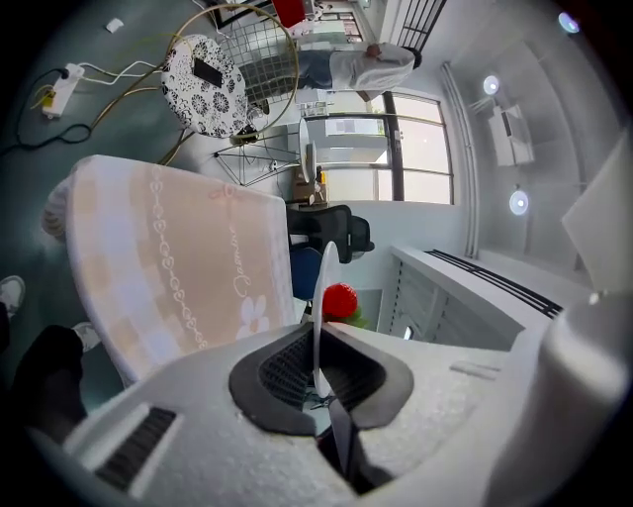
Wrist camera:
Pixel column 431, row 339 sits 198 cm from the camera.
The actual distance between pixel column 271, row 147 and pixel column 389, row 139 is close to 336 cm.
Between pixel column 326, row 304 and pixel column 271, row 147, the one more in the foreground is pixel column 326, row 304.
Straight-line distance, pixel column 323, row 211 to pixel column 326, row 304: 113 cm.
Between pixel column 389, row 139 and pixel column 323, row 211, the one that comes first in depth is pixel column 323, row 211.
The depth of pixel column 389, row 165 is 352 cm.
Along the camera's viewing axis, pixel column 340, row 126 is 336 cm out.
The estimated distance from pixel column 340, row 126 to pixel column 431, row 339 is 530 cm.
